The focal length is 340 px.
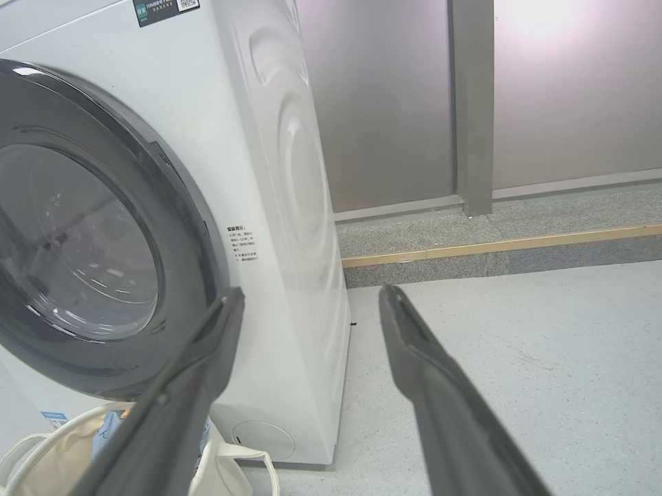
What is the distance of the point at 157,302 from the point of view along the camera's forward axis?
1.526 ft

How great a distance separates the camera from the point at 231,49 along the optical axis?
14.19 inches

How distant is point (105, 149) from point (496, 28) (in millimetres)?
1225

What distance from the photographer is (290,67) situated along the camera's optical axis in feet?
1.93

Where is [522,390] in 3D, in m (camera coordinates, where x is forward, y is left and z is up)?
(0.717, -0.396, -0.296)

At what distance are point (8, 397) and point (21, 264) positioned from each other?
2.708 feet

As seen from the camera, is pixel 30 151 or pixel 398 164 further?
pixel 398 164

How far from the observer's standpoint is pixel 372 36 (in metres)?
1.14

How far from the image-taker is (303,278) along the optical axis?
0.53m

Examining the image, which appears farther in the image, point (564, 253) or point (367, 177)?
point (367, 177)

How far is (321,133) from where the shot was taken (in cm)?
128.5

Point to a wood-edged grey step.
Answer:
[548,237]

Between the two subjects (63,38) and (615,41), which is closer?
(63,38)

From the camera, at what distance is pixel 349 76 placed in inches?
47.22

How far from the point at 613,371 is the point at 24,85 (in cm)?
109.8

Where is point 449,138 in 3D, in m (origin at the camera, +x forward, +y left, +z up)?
(1.279, -0.439, 0.408)

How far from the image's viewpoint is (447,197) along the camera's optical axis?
1.37 meters

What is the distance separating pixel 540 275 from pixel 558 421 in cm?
55.3
